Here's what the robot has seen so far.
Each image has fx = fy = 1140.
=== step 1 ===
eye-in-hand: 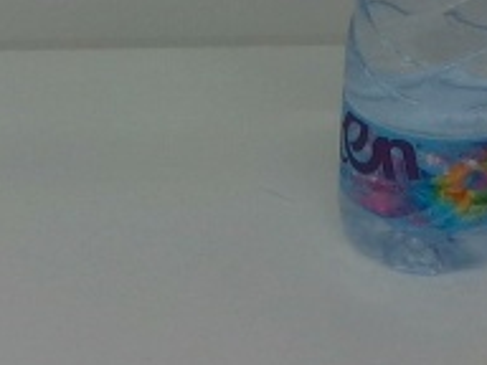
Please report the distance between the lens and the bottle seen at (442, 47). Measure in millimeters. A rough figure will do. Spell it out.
three hundred seventy-nine millimetres
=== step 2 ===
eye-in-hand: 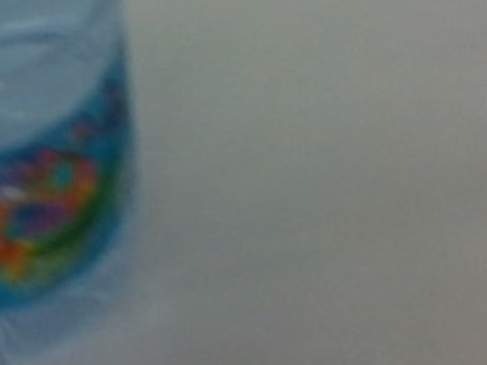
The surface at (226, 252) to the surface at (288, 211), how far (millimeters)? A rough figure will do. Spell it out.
eighteen millimetres
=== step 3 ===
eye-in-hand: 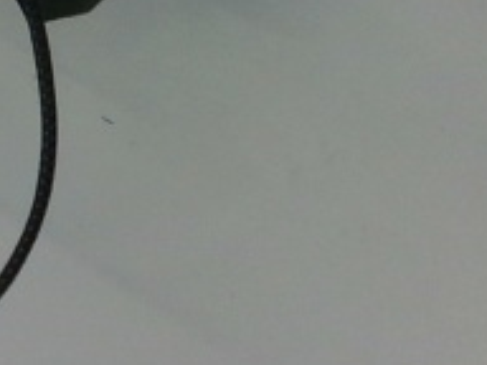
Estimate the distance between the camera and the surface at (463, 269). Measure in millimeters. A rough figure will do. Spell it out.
five hundred seven millimetres
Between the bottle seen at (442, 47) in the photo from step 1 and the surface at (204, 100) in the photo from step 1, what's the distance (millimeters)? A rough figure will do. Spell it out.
one hundred ninety-nine millimetres
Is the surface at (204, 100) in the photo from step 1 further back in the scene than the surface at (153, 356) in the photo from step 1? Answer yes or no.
yes
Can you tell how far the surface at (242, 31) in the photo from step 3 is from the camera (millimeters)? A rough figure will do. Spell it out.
five hundred forty-four millimetres
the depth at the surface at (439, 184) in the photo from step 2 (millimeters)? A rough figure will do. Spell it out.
two hundred sixty-five millimetres
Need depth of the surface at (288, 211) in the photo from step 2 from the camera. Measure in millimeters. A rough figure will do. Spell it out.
two hundred fifty-seven millimetres
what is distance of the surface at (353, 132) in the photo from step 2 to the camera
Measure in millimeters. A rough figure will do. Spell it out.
two hundred seventy-five millimetres
